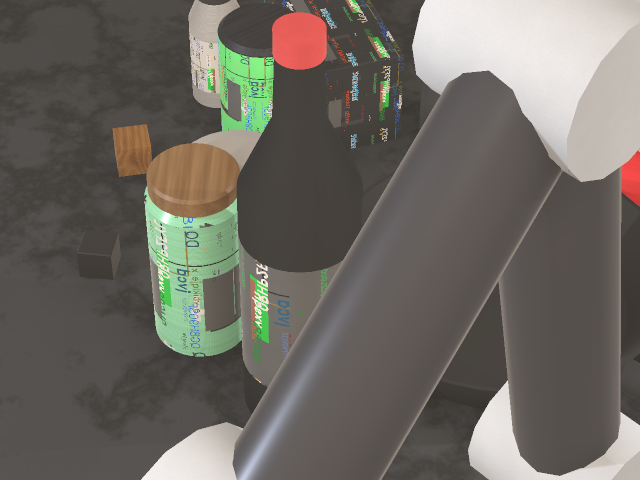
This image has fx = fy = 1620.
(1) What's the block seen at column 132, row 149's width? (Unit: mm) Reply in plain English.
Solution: Looks like 27 mm.
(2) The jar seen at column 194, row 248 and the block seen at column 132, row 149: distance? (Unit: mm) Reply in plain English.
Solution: 222 mm
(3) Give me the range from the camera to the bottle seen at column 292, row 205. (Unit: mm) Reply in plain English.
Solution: Roughly 937 mm from the viewpoint.
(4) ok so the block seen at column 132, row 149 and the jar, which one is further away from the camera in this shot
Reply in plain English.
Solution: The block is deeper.
